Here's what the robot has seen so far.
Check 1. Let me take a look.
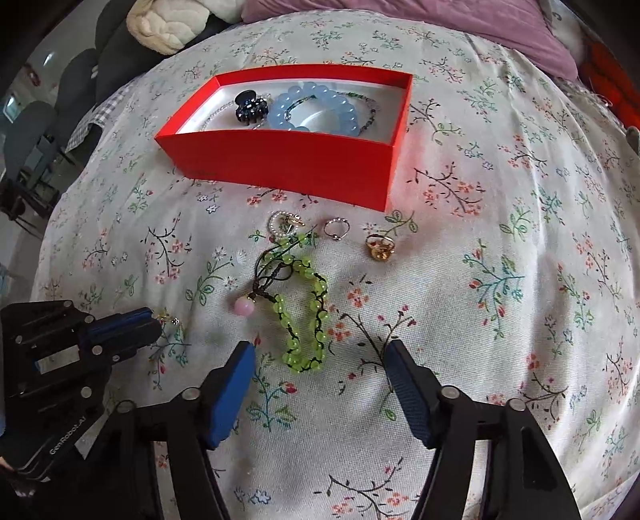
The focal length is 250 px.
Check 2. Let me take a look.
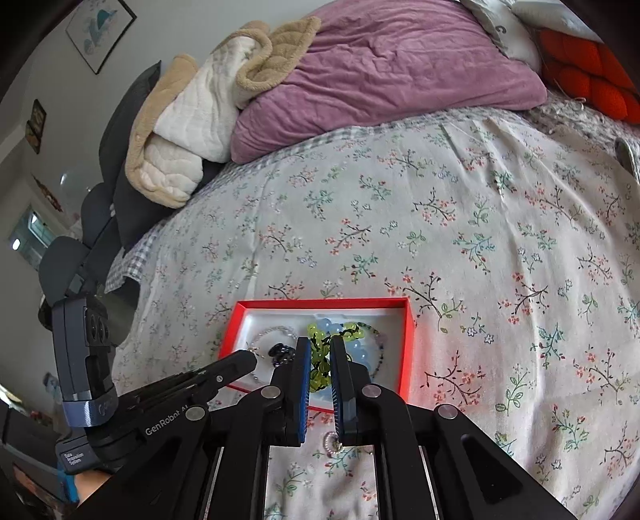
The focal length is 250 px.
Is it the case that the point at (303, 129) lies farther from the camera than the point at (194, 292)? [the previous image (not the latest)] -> Nope
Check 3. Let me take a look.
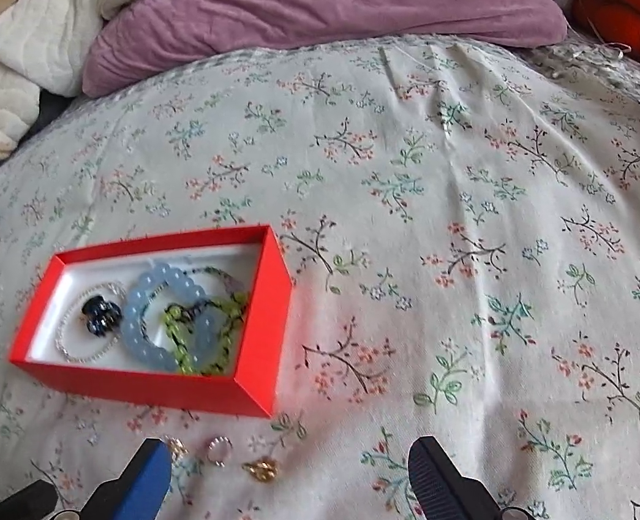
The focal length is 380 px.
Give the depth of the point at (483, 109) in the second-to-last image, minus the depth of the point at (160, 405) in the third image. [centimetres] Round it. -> 12 centimeters
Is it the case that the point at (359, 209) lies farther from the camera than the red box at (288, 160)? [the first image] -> Yep
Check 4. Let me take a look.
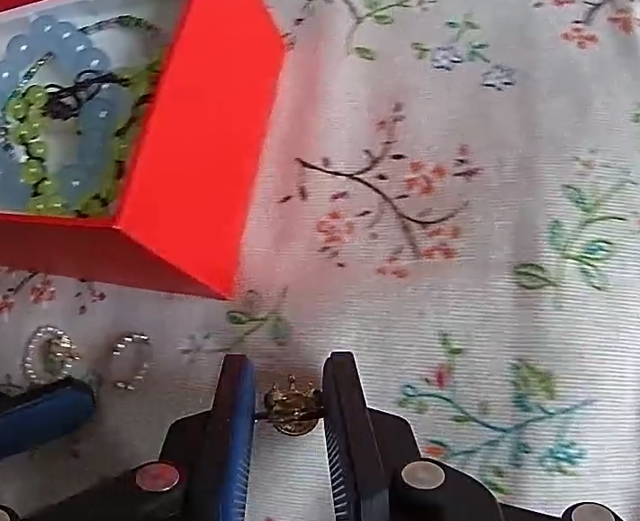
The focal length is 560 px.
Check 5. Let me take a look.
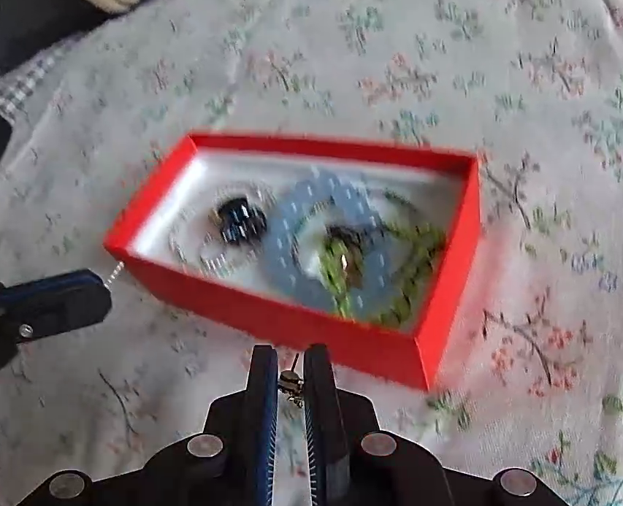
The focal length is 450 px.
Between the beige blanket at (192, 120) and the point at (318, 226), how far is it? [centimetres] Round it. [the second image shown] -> ~53 centimeters
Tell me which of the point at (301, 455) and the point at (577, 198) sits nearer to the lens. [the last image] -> The point at (301, 455)
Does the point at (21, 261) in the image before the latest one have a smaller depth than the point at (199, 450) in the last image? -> Nope
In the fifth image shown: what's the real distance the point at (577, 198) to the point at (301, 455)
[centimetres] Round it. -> ~19 centimeters
